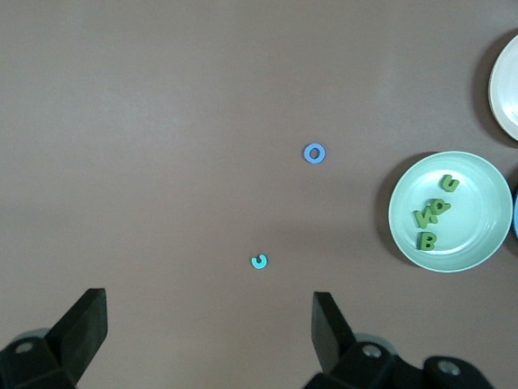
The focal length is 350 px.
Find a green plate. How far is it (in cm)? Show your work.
Position in the image: (470, 231)
Edges: (450, 152), (450, 272)
Span in pixels = 272 - 152 = 120 px
True span ≈ 19.7 cm
Distance = focal length · true span / span in pixels = 350 · 19.7 / 120 = 57.5 cm
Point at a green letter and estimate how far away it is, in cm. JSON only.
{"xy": [429, 239], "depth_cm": 58.1}
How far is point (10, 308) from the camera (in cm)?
61.1
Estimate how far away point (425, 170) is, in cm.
56.9
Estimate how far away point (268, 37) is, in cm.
56.5
